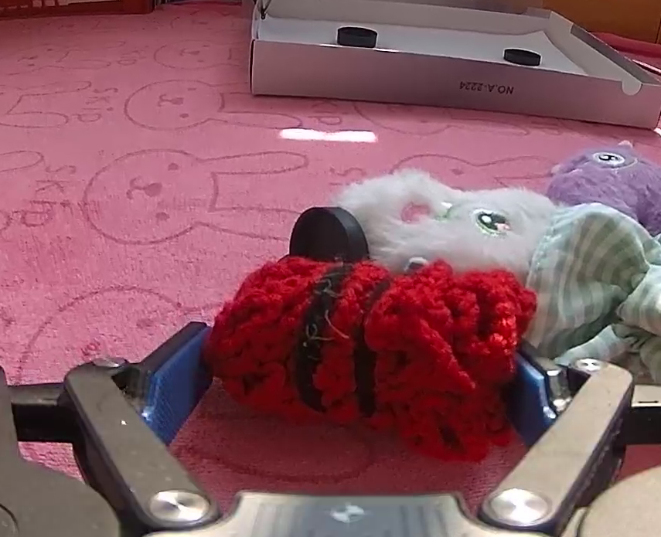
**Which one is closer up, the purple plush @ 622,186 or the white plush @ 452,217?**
The white plush

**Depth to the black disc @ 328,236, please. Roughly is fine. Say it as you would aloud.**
Eighteen centimetres

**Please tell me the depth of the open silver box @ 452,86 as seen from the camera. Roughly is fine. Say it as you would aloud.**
Thirty-five centimetres

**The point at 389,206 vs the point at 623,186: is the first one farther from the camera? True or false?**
False

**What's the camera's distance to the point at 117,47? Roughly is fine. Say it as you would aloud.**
Forty-two centimetres

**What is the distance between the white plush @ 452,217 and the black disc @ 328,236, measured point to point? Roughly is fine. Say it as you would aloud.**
Four centimetres

